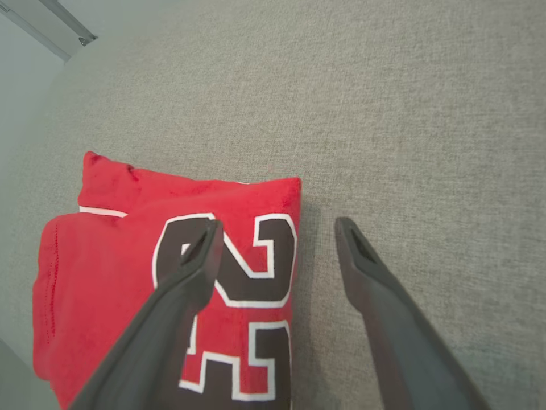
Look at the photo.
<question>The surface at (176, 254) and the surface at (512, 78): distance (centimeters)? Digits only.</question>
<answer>19</answer>
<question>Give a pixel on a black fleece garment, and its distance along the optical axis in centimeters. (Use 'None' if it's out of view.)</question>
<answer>None</answer>
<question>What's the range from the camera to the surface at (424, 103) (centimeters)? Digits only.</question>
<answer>15</answer>
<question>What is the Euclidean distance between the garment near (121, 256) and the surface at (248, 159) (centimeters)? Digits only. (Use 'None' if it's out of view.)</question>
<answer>10</answer>
